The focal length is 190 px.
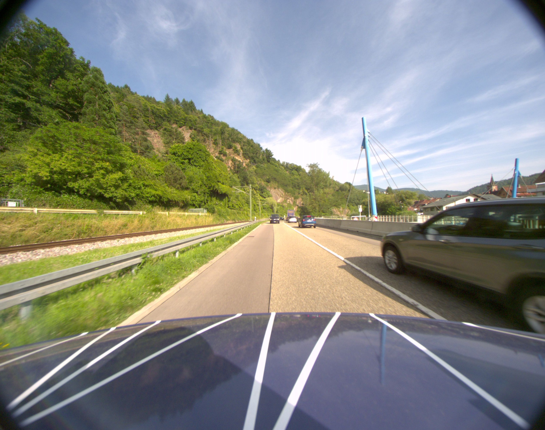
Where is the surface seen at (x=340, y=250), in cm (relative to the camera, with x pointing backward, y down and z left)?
(-895, 156, -311)

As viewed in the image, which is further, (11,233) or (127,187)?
(127,187)

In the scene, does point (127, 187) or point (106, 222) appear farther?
point (127, 187)

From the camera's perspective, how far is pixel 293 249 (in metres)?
9.55

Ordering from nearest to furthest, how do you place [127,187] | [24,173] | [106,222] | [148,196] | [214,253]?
[214,253]
[106,222]
[24,173]
[127,187]
[148,196]

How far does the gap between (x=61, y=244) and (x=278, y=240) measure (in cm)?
1260

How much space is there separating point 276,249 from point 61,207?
19.7 meters

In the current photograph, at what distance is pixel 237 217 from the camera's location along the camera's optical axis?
162 ft

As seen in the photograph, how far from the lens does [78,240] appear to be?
13315 mm

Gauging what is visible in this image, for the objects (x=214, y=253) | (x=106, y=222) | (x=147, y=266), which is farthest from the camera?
(x=106, y=222)

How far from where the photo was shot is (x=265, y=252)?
876 cm

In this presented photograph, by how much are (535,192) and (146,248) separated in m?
110

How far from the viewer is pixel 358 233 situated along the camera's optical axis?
1432cm

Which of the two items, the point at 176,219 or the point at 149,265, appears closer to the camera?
the point at 149,265

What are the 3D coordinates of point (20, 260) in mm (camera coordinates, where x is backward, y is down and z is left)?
(-7488, 1691, 9912)

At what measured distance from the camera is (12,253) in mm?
7974

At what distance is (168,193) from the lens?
2869 cm

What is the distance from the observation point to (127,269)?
4.39 m

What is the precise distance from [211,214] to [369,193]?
89.6ft

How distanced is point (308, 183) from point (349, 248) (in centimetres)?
3919

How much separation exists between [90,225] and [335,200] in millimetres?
42455

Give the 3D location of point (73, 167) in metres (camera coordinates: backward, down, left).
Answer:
(-17.67, -4.58, 18.52)

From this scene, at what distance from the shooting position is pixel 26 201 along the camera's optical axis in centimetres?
1482
